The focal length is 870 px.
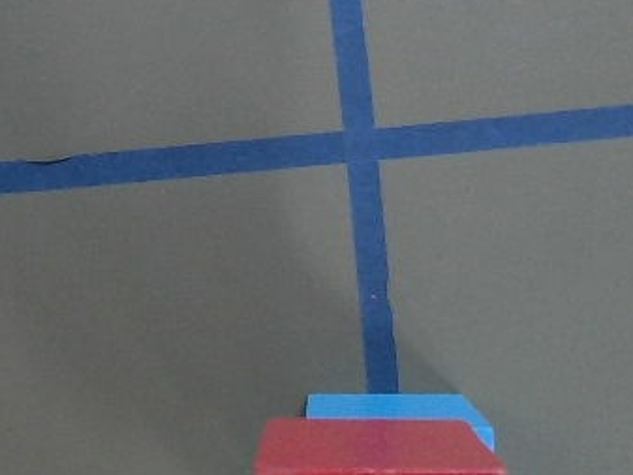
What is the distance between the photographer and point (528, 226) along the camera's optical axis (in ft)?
0.88

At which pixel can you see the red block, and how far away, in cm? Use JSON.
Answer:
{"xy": [382, 474], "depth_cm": 17.2}

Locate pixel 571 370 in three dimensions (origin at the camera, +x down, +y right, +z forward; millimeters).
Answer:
(41, 79, 268)

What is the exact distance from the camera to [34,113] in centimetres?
26.7

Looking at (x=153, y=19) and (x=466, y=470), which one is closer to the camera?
(x=466, y=470)

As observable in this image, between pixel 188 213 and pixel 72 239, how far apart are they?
3.6 centimetres

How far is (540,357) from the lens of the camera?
26.8 cm

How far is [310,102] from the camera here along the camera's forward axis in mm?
268

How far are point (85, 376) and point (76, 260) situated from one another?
36 mm

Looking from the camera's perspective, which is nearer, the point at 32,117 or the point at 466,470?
the point at 466,470

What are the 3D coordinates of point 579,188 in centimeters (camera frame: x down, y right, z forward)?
(-1.5, 8.1, 26.8)

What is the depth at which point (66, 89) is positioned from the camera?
267mm

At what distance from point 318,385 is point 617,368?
0.09m

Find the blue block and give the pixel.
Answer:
[401,413]

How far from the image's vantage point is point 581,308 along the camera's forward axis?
268 mm

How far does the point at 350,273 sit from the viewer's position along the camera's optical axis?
268 mm

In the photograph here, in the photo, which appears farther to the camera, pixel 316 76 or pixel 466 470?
pixel 316 76

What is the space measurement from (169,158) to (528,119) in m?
0.11

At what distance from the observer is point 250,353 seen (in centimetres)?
26.8
